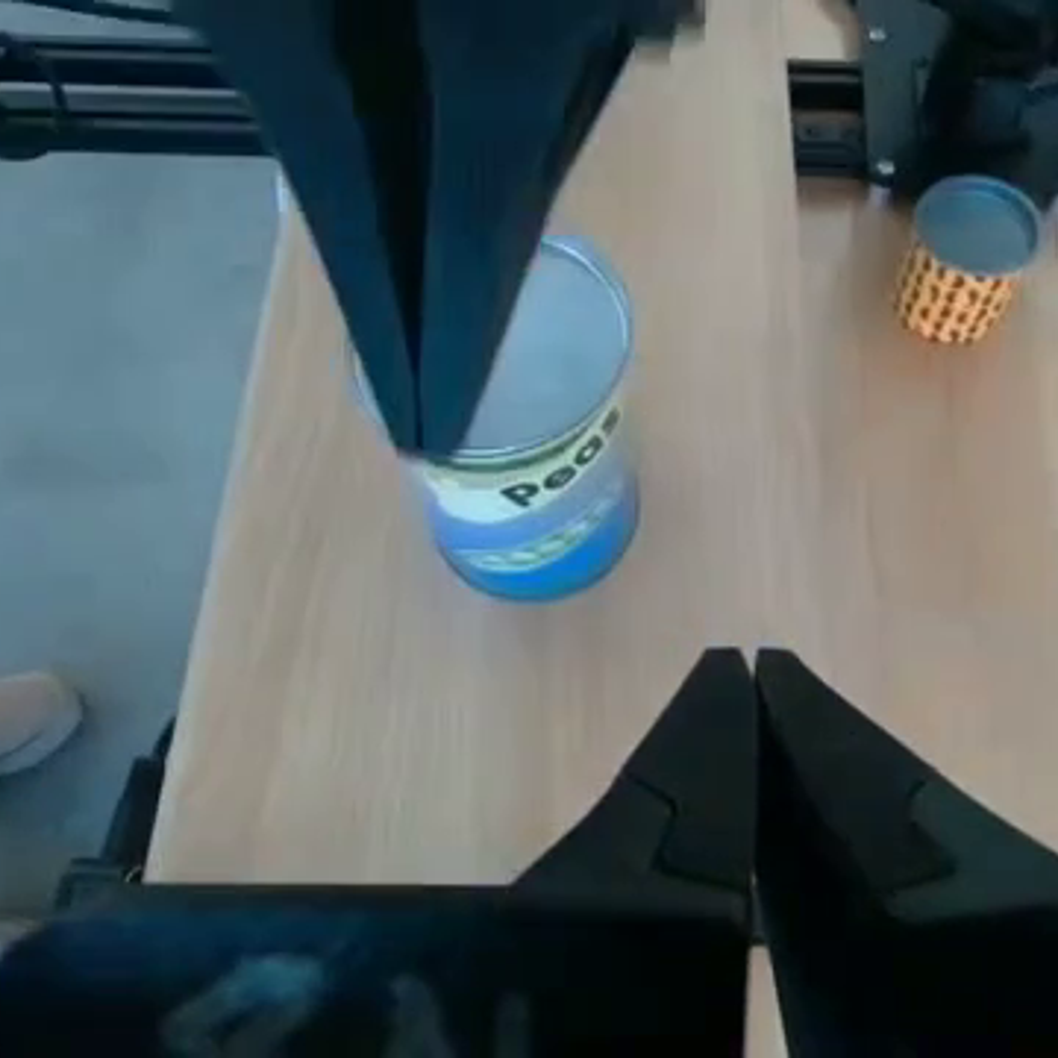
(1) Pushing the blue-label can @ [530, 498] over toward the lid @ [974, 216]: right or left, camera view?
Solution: Right
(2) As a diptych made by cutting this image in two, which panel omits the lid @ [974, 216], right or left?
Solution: Left
